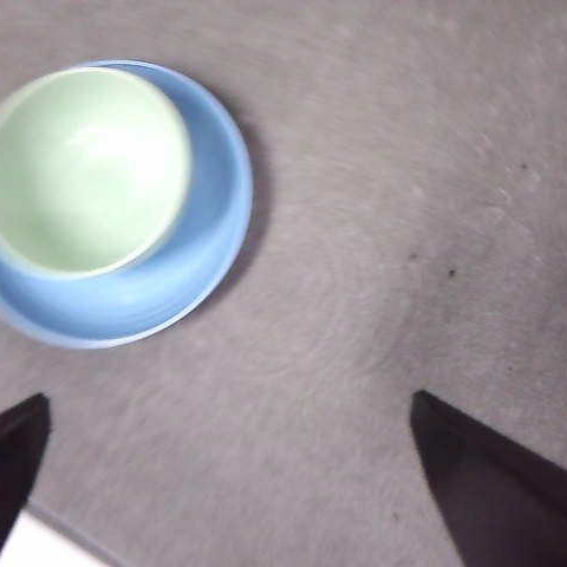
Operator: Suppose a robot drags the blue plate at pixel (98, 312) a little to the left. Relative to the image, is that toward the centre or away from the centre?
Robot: Away from the centre
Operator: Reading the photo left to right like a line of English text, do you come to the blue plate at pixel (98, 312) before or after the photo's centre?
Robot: Before
